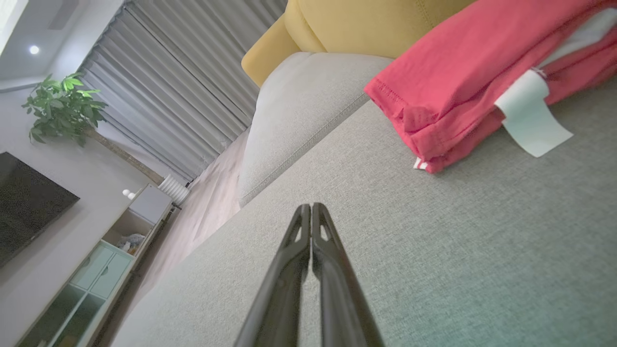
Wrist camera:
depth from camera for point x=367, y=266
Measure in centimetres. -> The depth of point x=367, y=266 is 17.1 cm.
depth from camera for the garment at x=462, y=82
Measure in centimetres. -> The depth of the garment at x=462, y=82 is 15.4 cm.
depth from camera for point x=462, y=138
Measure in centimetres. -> The depth of point x=462, y=138 is 15.8 cm.
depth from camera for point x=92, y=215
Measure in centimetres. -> The depth of point x=92, y=215 is 230.5 cm.
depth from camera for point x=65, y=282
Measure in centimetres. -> The depth of point x=65, y=282 is 159.3 cm.
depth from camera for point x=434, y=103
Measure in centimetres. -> The depth of point x=434, y=103 is 17.5 cm.
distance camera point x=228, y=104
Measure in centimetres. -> The photo places point x=228, y=104 at a depth of 337.9 cm.
